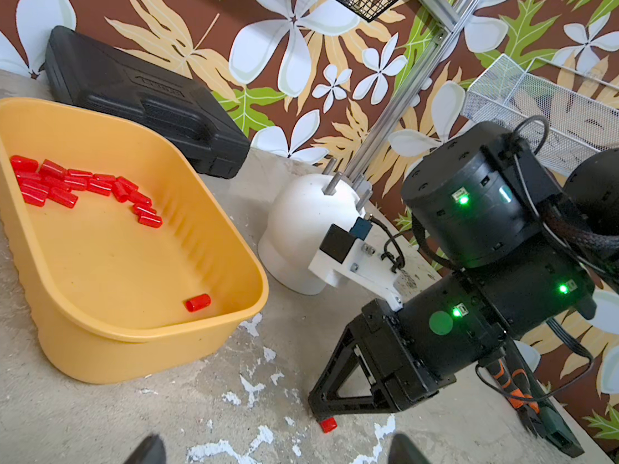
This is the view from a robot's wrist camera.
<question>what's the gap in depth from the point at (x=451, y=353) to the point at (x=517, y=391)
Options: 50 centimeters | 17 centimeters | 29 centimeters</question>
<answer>29 centimeters</answer>
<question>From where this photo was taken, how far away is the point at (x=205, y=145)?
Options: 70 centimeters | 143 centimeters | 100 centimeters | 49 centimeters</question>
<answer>49 centimeters</answer>
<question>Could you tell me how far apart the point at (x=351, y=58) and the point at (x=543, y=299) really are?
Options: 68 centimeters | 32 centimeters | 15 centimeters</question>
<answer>68 centimeters</answer>
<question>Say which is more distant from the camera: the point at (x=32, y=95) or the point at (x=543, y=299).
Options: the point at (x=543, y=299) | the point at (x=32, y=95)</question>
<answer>the point at (x=32, y=95)</answer>
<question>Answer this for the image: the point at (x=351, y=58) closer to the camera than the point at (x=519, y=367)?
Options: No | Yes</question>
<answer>No</answer>
